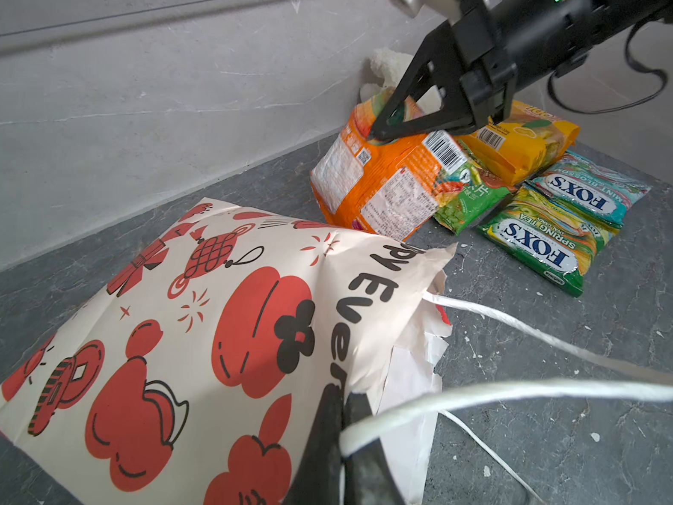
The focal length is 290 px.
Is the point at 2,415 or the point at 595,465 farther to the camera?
the point at 595,465

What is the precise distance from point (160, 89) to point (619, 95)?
0.793 m

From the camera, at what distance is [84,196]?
0.427 metres

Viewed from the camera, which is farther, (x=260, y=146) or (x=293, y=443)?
(x=260, y=146)

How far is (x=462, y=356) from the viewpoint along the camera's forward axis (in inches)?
12.49

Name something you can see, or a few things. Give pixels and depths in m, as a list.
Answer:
- orange packet (378,187): 0.258 m
- paper bag (222,329): 0.153 m

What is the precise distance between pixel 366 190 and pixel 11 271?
1.587ft

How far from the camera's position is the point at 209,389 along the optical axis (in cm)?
14.2

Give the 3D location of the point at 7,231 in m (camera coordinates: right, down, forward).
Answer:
(-0.445, -0.027, 0.402)

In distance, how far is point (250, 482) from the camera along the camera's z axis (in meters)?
0.118

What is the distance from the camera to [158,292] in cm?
18.9

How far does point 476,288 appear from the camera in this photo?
0.366 meters

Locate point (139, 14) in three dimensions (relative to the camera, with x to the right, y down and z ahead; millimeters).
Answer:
(-237, -268, 342)

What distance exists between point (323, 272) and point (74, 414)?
15.9cm

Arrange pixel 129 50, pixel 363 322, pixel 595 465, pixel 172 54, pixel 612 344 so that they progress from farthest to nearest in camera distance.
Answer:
1. pixel 172 54
2. pixel 129 50
3. pixel 612 344
4. pixel 595 465
5. pixel 363 322

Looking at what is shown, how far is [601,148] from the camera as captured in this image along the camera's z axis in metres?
0.572

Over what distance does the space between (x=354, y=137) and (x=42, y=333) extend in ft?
1.345

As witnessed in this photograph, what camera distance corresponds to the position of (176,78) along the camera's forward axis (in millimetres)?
402
